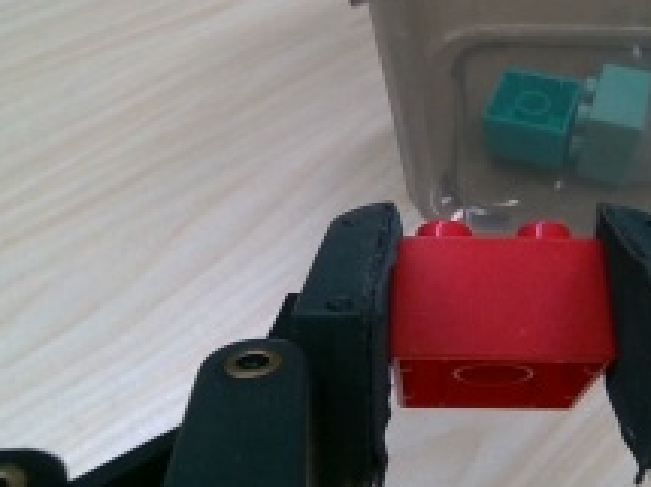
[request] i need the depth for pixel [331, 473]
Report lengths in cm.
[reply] 8.0 centimetres
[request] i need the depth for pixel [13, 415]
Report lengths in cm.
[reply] 23.0 centimetres
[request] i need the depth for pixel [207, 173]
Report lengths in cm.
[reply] 28.0 centimetres
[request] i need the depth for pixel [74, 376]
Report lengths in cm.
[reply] 23.4 centimetres
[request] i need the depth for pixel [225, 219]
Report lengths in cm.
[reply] 26.4 centimetres
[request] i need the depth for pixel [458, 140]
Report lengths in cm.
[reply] 19.3 centimetres
